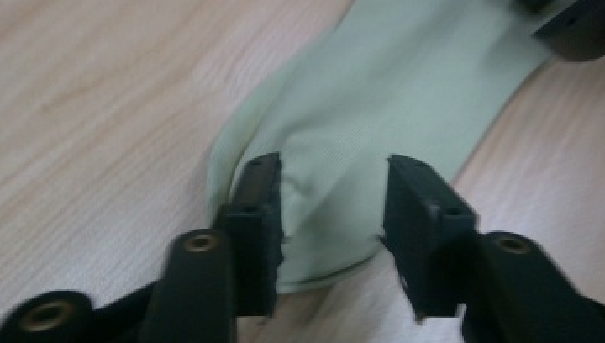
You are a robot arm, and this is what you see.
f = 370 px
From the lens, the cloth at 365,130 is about 129 mm away.
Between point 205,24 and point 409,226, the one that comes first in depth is point 409,226.
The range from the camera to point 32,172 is 135 mm.
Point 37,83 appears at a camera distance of 149 mm.
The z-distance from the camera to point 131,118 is 144 mm.
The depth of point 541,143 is 147 mm.
